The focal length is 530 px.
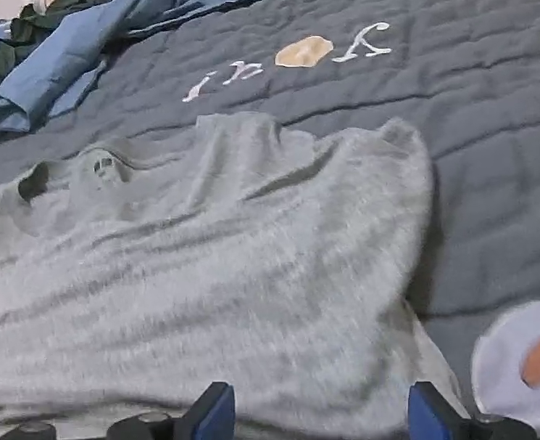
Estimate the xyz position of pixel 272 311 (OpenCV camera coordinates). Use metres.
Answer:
(0.001, 0.040, 0.236)

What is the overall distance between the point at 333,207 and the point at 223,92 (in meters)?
0.253

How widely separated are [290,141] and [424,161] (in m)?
0.113

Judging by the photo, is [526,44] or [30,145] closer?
[526,44]

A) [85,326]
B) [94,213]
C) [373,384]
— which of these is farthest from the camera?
[94,213]

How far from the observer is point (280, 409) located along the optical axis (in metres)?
0.196

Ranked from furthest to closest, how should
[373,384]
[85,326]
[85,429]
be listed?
[85,326]
[85,429]
[373,384]

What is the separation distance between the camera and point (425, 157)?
291 millimetres

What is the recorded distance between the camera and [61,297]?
29.3 cm

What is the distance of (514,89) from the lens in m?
0.350

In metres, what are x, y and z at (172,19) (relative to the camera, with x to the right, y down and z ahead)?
(-0.146, -0.292, 0.745)

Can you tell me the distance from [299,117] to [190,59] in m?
0.248

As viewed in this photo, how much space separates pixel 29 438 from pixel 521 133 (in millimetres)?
313

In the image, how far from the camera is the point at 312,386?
19.9 cm

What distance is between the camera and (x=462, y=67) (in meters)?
0.397

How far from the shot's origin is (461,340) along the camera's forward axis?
215 mm

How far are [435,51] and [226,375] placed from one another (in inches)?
13.42

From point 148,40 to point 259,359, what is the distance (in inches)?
23.13

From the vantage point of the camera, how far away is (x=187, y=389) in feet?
0.701

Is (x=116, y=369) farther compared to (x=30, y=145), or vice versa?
(x=30, y=145)

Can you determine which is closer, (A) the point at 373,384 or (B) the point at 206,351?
(A) the point at 373,384

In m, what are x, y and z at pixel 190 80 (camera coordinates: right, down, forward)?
(-0.082, -0.142, 0.536)

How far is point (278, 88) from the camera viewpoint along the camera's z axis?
46.1cm
